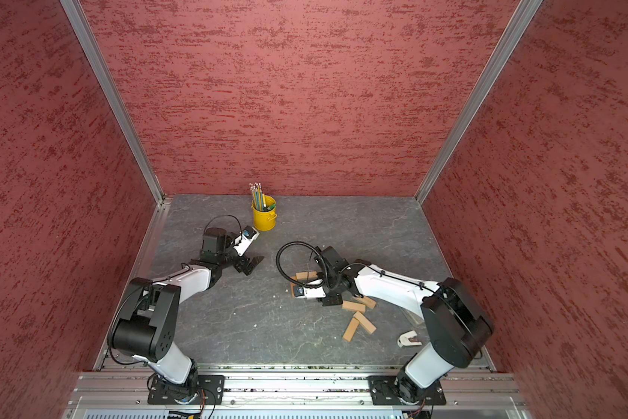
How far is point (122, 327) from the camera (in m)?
0.47
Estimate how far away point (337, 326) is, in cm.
87.7
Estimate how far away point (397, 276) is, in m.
0.58
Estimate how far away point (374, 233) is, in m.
1.12
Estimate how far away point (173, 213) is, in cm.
117.4
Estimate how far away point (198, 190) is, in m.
1.24
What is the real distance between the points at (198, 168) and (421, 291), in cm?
95.4
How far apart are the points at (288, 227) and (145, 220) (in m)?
0.61
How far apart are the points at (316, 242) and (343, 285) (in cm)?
42.5
